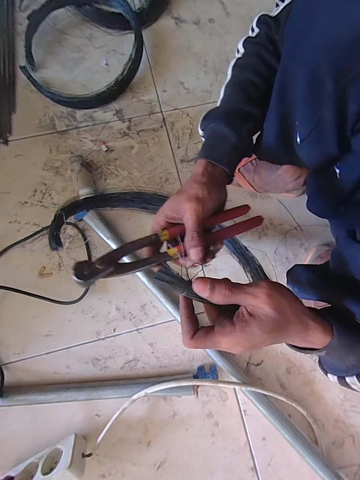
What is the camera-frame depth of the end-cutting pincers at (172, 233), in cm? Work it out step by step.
Edge pixels: (74, 279), (249, 210)
True span across the line of sight ~ 21.5 cm
Span in pixels = sqrt((249 - 74)**2 + (279 - 210)**2) = 188 px
Focal length ~ 220 px
Depth = focal length * true span / span in pixels = 220 * 21.5 / 188 = 25.2 cm
